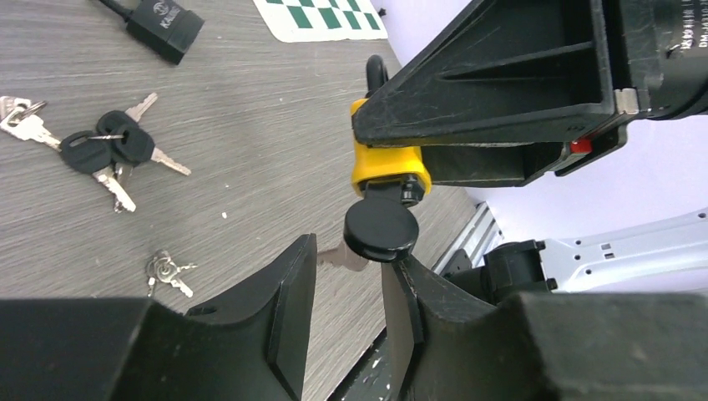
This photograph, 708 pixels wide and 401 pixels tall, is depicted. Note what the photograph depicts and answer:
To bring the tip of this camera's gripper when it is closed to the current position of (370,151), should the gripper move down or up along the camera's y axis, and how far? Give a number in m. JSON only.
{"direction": "up", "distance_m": 0.037}

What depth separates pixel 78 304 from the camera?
3.4 cm

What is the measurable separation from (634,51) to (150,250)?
0.971 ft

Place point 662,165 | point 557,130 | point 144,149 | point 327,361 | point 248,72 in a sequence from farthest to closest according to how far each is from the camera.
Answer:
point 662,165, point 248,72, point 327,361, point 144,149, point 557,130

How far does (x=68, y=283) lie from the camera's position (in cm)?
22.3

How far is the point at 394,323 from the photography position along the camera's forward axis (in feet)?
0.326

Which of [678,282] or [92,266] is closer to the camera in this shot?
[92,266]

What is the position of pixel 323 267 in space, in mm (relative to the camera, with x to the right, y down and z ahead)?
(-32, 70, 380)

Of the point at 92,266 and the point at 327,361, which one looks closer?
the point at 92,266

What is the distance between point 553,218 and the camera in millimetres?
717

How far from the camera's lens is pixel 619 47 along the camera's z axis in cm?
12.2

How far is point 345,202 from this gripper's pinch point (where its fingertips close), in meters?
0.296

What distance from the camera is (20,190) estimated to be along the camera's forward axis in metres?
0.222

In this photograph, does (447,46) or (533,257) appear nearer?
(447,46)

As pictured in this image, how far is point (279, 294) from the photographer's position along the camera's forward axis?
8.6cm

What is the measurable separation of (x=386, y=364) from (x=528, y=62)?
0.354m

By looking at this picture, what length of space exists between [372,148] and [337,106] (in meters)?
0.393

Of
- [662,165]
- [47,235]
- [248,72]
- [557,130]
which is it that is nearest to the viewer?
[557,130]

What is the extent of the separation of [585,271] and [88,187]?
47.3cm

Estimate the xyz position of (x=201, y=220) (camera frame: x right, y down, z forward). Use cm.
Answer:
(-12.8, 1.6, 30.1)

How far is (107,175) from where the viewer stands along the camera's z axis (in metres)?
0.258

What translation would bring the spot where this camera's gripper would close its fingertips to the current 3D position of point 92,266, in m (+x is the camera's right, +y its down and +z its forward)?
(-0.169, 0.025, 0.085)

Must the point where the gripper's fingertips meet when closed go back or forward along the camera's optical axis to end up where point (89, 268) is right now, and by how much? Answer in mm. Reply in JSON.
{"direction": "forward", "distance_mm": 84}

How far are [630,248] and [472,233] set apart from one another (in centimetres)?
30.7

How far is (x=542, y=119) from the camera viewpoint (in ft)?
0.360

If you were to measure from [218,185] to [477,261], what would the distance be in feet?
1.610

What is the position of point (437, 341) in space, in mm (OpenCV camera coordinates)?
(12, 20, 51)
